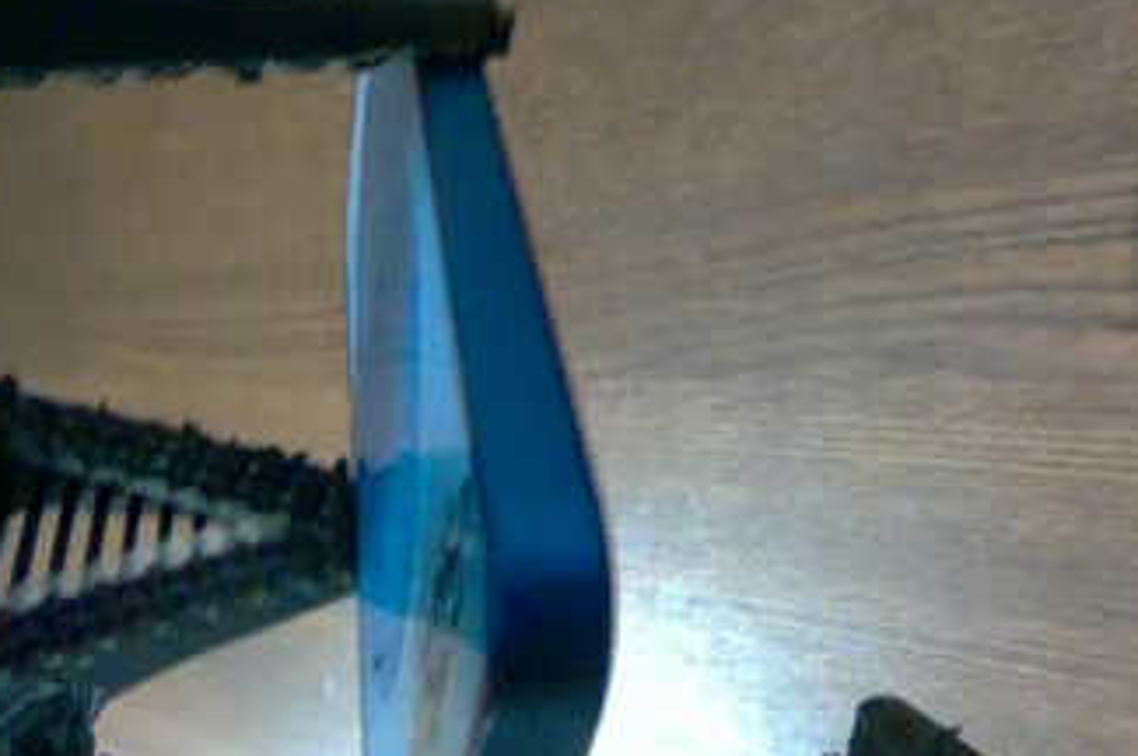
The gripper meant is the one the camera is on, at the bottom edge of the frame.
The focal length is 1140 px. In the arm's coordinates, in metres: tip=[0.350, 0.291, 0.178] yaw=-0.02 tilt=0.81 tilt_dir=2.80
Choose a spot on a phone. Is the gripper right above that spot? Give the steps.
Phone: pixel (481, 617)
Where the gripper would land: (474, 746)
Error right in the picture ≈ 0.021 m
Error up in the picture ≈ 0.024 m
Picture right, in the arm's axes = (cos(yaw), sin(yaw)) = (cos(-0.02), sin(-0.02)) = (1.000, -0.020)
Picture up, in the arm's axes = (-sin(yaw), cos(yaw)) = (0.020, 1.000)
Move = error right × picture right + error up × picture up = 0.021 × (1.000, -0.020) + 0.024 × (0.020, 1.000) = (0.021, 0.024) m
New position = tip + move = (0.350, 0.291) + (0.021, 0.024) = (0.371, 0.315) m
Distance to move = √(0.021² + 0.024²) = 0.032 m
Lined up (within 0.02 m)? 0.032 ≥ 0.02, so no
